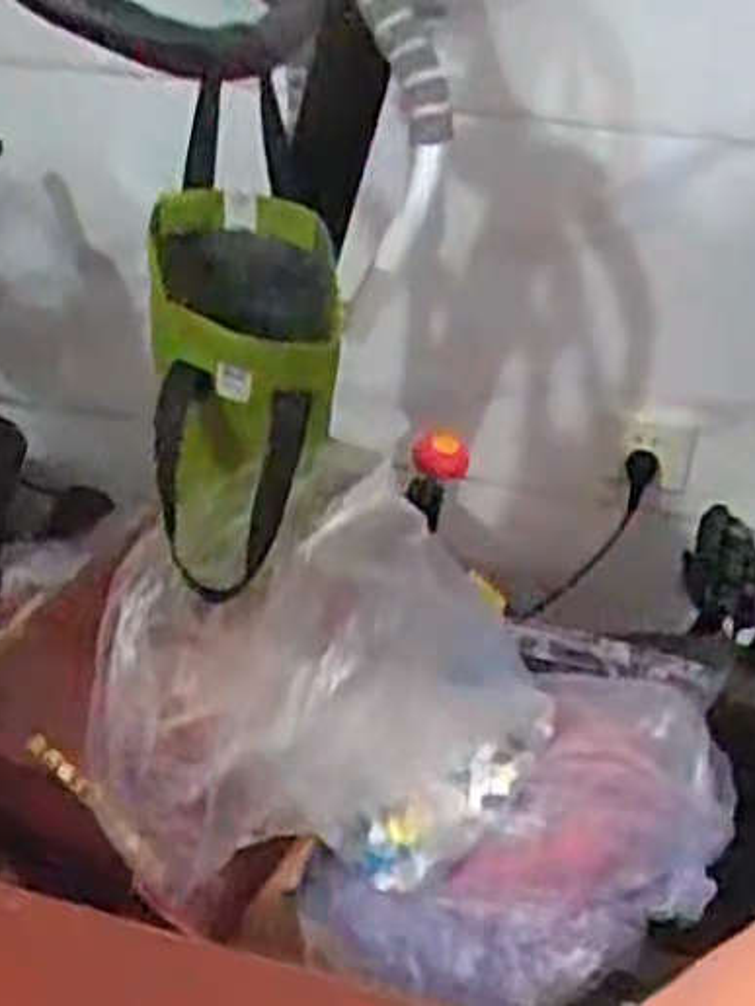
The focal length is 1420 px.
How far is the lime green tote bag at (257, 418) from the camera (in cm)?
85.9
